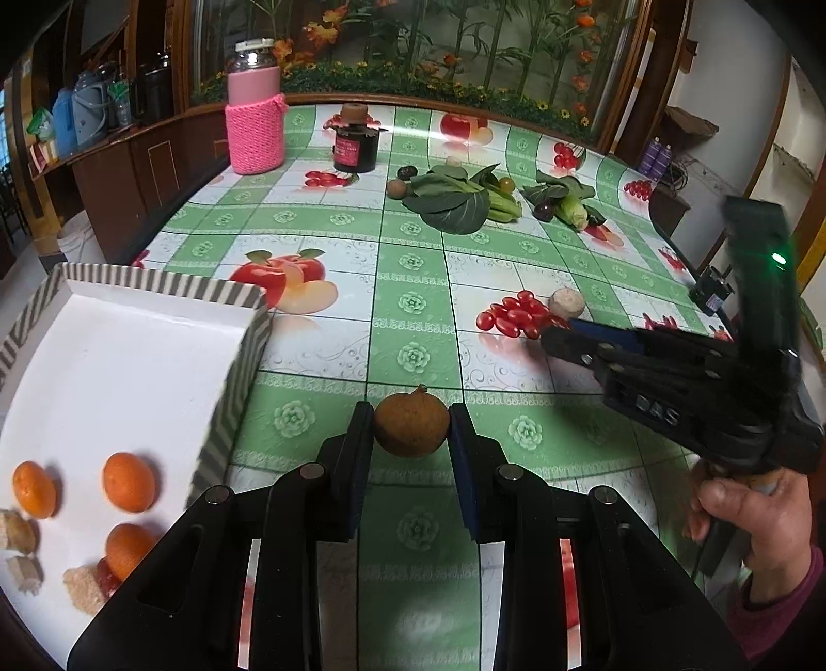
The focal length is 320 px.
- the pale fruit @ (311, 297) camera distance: 222 mm
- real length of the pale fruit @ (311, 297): 45 mm
